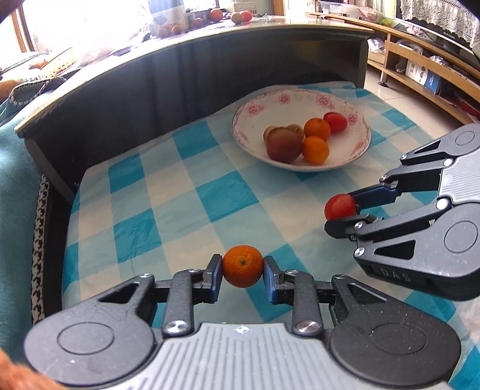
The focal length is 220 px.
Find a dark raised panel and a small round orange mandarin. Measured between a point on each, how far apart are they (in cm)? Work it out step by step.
Dark raised panel: pixel (210, 78), depth ≈ 27.5 cm
Small round orange mandarin: pixel (242, 265), depth ≈ 13.3 cm
Difference in the image plane ≈ 22.3 cm
Depth difference = 27.5 - 13.3 = 14.2 cm
Distance = √(difference in the image plane² + depth difference²) = √(22.3² + 14.2²) = 26.4 cm
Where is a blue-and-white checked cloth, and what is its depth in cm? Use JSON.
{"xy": [168, 210], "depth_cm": 23.6}
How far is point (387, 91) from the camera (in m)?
0.933
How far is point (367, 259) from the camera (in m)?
0.105
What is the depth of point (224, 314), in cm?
16.7
